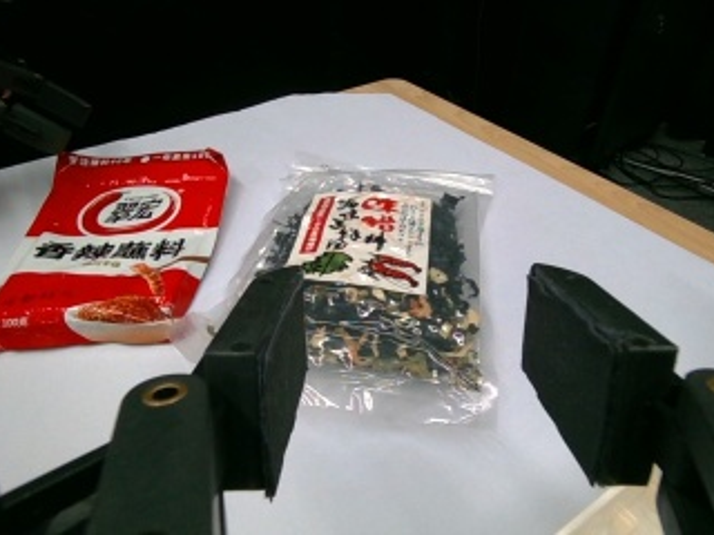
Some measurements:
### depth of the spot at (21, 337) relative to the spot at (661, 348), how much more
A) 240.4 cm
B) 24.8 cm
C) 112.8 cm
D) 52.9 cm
B) 24.8 cm

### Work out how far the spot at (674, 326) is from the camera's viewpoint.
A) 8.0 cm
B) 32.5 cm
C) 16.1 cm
B) 32.5 cm

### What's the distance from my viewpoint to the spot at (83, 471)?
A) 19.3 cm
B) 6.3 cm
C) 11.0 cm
B) 6.3 cm

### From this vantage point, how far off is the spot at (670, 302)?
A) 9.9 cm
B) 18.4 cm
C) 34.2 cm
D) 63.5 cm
C) 34.2 cm

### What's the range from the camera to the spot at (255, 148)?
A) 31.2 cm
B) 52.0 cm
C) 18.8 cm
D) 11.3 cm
B) 52.0 cm

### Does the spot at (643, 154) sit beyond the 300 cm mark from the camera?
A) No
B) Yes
A) No

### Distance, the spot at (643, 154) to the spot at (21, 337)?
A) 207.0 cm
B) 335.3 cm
A) 207.0 cm

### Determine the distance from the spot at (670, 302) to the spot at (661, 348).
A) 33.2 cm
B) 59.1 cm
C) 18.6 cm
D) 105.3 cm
A) 33.2 cm

